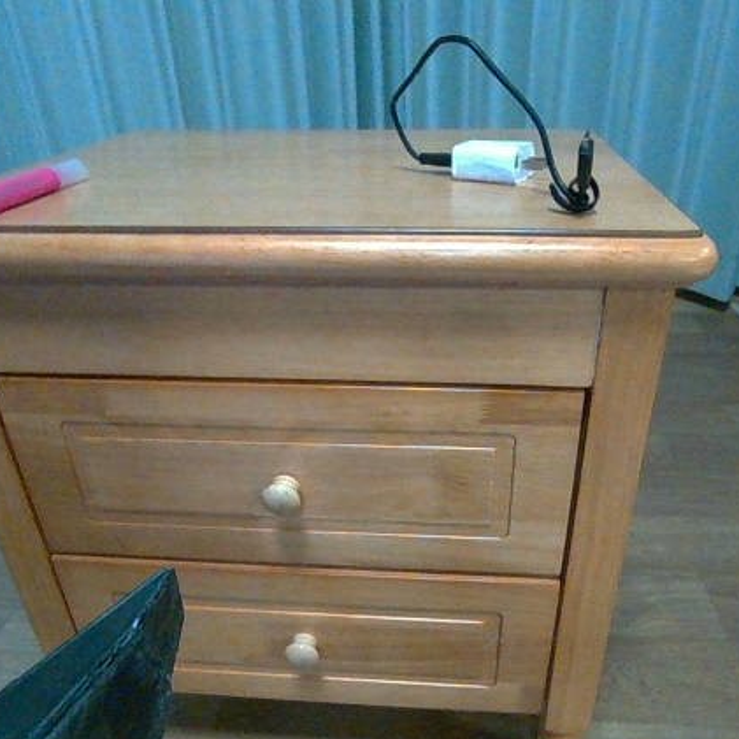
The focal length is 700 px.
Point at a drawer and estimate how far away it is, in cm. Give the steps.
Pixel: (411, 478)
Opposite edges: (21, 469), (570, 483)
Apparent span = √((570 − 21)² + (483 − 469)²) = 549 px
Real span ≈ 35.8 cm
Depth = focal length × real span / apparent span = 700 × 35.8 / 549 = 45.6 cm
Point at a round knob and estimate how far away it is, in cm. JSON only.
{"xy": [302, 653], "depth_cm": 51.4}
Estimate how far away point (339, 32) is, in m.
1.258
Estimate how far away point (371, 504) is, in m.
0.457
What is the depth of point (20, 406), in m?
0.435
